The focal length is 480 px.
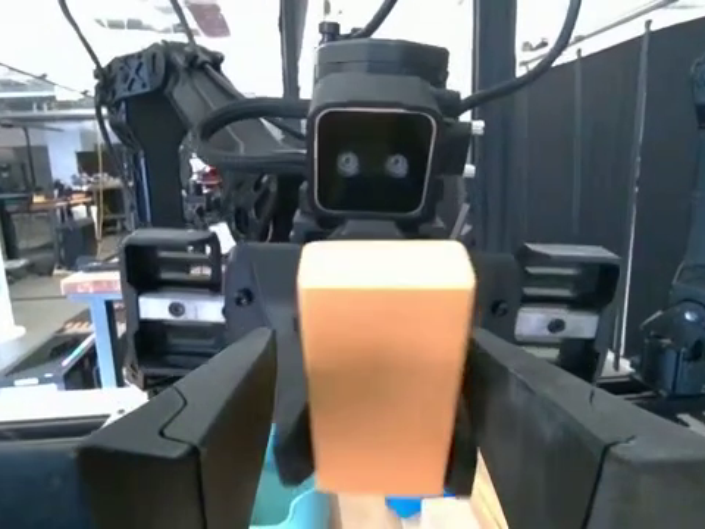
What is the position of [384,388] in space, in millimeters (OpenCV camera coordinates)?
(6, 24, 92)

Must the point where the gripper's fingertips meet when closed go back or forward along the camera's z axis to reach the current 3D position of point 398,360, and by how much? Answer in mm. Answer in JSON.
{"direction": "back", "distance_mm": 21}

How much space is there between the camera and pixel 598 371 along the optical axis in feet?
0.593

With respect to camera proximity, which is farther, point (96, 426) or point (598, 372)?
point (96, 426)

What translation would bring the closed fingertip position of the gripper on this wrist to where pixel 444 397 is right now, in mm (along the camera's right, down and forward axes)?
(13, 6, -16)

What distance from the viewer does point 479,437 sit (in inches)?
3.85

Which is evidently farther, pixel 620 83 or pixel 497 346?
pixel 620 83

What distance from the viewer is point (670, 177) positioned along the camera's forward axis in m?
2.421

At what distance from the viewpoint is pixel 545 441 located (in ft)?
0.247

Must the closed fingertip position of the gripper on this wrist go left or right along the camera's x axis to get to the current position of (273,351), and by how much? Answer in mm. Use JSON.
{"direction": "left", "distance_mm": 21}

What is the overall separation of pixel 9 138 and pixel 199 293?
5.647 metres

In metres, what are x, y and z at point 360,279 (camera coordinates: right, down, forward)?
(0.001, 0.003, 0.081)

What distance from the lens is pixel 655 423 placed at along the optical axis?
67 millimetres

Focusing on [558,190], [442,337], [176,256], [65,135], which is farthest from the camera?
[65,135]

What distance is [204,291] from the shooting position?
0.585 feet

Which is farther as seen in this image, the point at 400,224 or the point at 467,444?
the point at 400,224

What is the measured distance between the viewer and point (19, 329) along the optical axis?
134.10 inches

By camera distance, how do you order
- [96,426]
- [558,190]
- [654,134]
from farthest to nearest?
[558,190] → [654,134] → [96,426]

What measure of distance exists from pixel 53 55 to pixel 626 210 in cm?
488.7

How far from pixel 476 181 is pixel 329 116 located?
1.159 feet

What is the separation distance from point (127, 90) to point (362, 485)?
429 mm

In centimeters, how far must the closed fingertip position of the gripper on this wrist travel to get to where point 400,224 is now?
9.0

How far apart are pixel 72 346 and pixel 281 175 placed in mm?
1873

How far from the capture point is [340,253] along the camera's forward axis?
8.6 cm

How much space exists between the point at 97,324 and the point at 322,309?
66.05 inches

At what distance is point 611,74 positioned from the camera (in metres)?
2.665

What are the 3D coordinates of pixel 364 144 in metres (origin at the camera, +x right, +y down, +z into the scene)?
(0.004, -0.043, 0.172)
